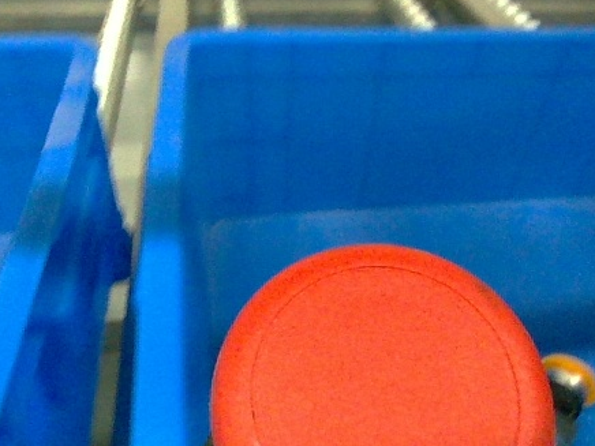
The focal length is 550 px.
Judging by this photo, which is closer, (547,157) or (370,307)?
(370,307)

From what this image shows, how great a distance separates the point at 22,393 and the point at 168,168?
0.371 feet

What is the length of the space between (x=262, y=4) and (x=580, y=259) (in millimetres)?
705

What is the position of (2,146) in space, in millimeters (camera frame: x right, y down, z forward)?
(-204, -53, 381)

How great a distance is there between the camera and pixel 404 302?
62 millimetres

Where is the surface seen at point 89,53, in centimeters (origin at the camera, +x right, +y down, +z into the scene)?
(-12.6, -10.3, 33.7)

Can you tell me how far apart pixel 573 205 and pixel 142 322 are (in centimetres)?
43.5

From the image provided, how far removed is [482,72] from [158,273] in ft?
0.976

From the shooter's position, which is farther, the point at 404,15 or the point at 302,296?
the point at 404,15

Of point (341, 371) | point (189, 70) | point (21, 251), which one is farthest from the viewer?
point (189, 70)

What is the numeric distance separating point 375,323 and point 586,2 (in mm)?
1191

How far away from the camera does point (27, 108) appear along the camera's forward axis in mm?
365

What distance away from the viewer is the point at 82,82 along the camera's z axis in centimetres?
31.3

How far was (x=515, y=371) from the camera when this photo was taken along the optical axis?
0.195ft

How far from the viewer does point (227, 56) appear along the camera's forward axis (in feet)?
1.196

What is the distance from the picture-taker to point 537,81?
409 millimetres

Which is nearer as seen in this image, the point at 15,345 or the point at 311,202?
the point at 15,345

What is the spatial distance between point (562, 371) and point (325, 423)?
1.080ft

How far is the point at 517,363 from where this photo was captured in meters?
0.060

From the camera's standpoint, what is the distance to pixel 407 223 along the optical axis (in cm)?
46.6

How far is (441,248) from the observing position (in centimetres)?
44.9

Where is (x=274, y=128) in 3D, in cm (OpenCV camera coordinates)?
(-1.7, -6.9, 40.6)

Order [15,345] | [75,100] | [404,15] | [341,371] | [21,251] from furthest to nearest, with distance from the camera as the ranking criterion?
[404,15] > [75,100] > [21,251] > [15,345] > [341,371]
